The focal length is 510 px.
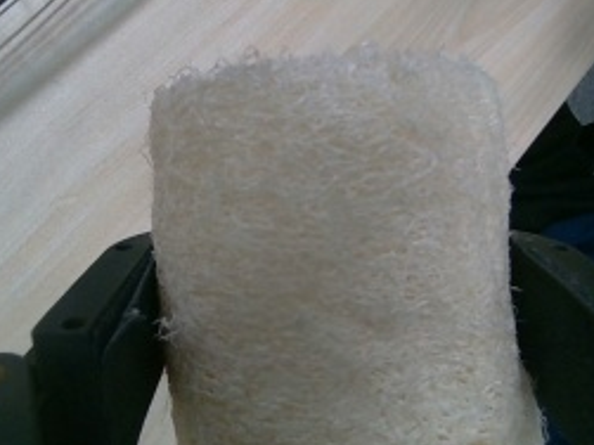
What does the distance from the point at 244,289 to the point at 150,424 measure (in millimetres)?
159

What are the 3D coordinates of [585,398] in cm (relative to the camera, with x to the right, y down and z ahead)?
(4.1, 2.5, 7.2)

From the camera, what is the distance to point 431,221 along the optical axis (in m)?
0.072

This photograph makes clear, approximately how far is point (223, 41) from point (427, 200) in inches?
6.42

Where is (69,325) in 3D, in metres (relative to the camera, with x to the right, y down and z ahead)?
(-0.030, 0.014, 0.067)

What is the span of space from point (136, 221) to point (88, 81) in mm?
55

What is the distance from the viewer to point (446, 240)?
0.073 m

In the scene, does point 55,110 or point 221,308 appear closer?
point 221,308

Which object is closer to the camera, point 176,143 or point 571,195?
point 176,143

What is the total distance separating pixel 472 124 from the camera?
0.074 m

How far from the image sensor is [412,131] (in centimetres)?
7.0

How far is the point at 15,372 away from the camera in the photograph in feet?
0.207

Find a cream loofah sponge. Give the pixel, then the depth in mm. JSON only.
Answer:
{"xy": [341, 292], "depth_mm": 71}

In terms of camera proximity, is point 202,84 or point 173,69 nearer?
point 202,84

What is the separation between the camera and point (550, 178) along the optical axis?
350 mm

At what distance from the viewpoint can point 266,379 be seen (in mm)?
73

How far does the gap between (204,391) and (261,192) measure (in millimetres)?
32

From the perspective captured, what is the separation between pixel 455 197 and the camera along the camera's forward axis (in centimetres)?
7.3
